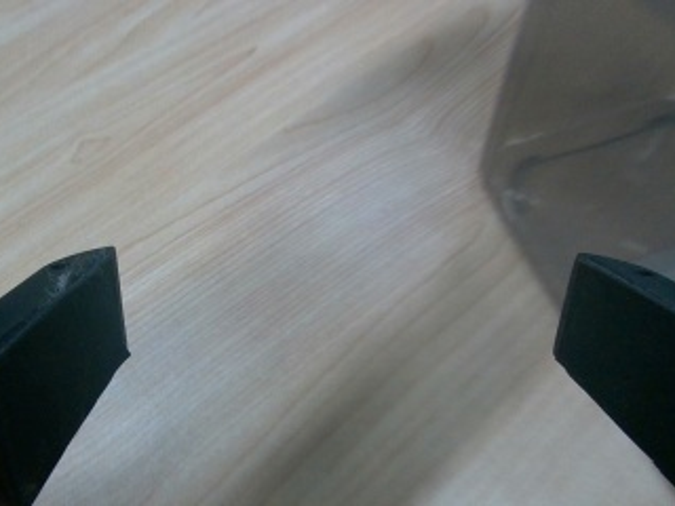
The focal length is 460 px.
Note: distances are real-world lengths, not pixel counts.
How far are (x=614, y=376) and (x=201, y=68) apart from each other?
23.3 centimetres

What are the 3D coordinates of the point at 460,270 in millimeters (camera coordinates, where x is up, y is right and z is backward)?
(-7, 49, -189)

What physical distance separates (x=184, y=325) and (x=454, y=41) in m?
0.203

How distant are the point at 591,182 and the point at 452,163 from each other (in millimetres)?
60

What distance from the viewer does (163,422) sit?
159 mm

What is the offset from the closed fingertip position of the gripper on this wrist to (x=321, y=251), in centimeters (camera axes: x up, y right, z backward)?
(0.8, -0.6, -7.8)

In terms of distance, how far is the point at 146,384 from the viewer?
0.165m

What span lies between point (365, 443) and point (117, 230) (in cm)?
13.6

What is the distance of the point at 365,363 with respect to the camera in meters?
0.171

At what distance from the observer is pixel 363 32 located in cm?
25.4

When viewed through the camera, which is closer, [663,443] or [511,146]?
[663,443]

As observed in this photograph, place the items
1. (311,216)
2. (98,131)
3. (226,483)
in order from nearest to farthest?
(226,483) < (311,216) < (98,131)

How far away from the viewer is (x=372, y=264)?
190 mm

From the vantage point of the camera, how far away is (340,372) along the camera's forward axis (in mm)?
170

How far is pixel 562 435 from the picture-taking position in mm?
162

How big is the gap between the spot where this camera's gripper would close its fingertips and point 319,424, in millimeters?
71

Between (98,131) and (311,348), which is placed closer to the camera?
(311,348)

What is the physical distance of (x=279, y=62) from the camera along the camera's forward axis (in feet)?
0.797

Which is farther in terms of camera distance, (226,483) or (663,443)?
(226,483)

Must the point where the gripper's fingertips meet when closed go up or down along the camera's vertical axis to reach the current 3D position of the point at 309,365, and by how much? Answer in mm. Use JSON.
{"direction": "down", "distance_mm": 34}

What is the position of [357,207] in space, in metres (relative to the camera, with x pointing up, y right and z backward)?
(0.020, 0.008, -0.202)

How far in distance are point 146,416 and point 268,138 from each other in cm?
13.4

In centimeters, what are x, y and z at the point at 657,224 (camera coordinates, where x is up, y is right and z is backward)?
(1.2, 13.2, -20.1)

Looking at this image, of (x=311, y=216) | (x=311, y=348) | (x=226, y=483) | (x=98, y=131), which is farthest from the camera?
(x=98, y=131)

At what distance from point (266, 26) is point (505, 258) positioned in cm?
18.1

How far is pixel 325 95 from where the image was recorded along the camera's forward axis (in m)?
0.232

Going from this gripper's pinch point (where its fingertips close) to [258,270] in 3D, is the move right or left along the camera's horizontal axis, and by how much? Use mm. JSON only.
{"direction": "left", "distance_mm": 32}
